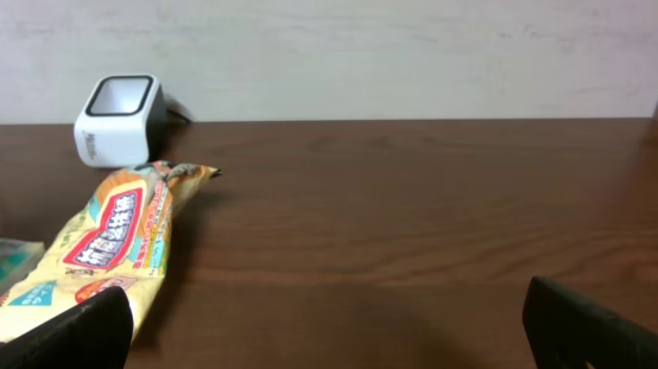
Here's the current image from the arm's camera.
[request] please estimate depth for the snack bag at <109, 245>
(in centimetres)
[reply] About 30.8 cm
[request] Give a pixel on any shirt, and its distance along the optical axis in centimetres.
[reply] Not in view
